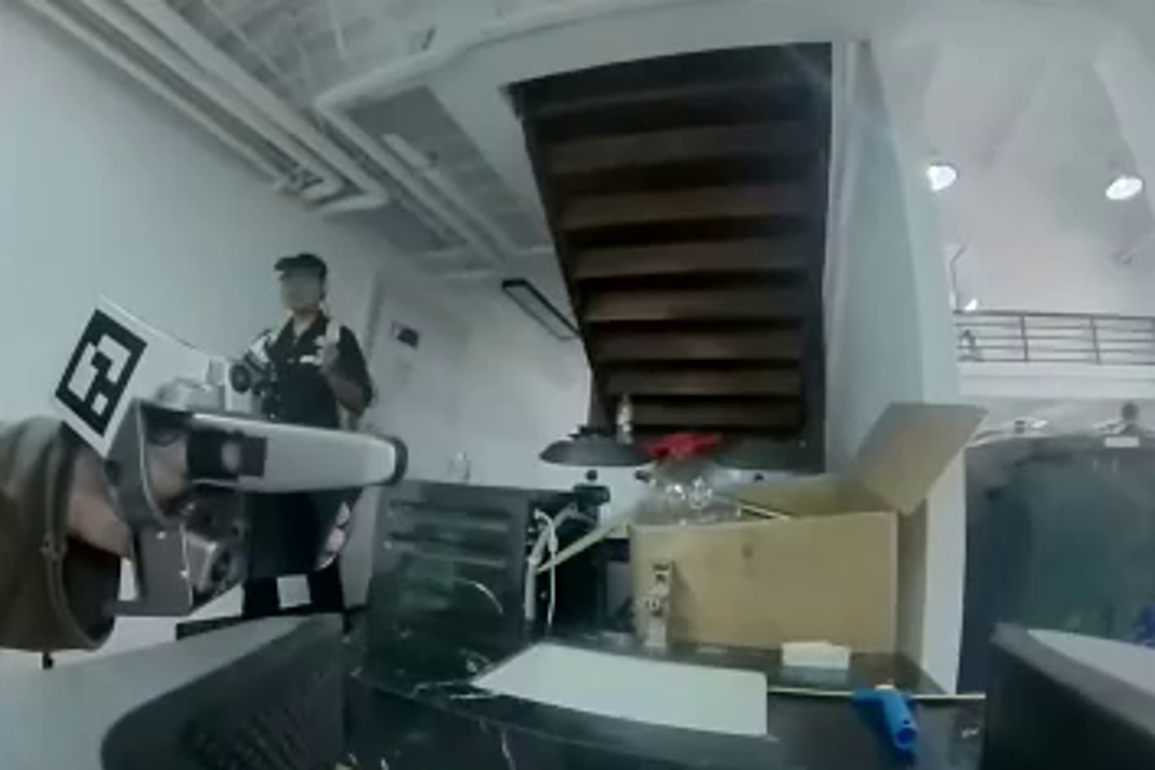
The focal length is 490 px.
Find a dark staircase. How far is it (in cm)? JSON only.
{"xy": [686, 210], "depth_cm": 216.6}
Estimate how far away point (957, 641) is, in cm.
99.8
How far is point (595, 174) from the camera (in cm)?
211.4
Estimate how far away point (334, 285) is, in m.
2.508
